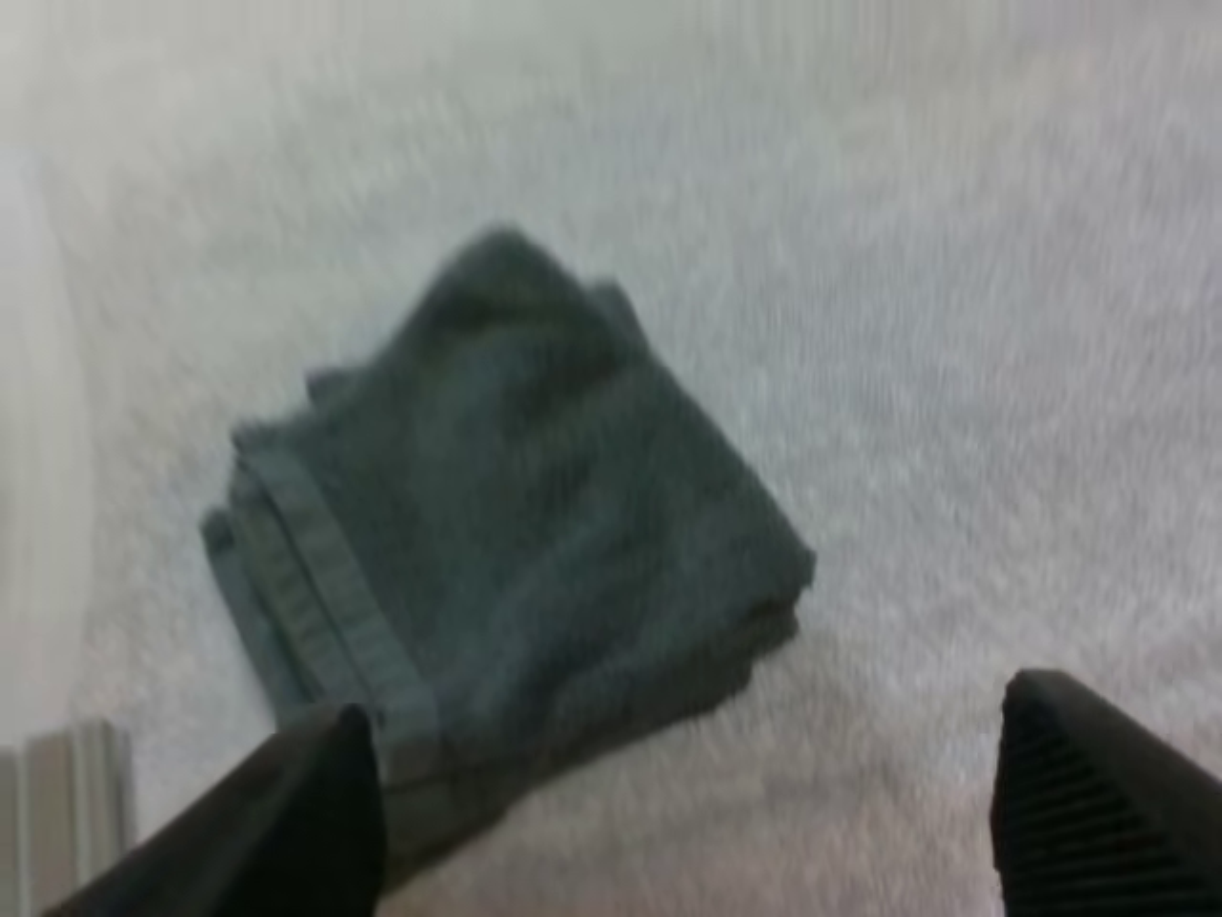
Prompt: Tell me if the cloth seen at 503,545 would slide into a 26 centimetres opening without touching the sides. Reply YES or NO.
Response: YES.

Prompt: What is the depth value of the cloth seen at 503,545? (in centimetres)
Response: It's 34.4 centimetres away.

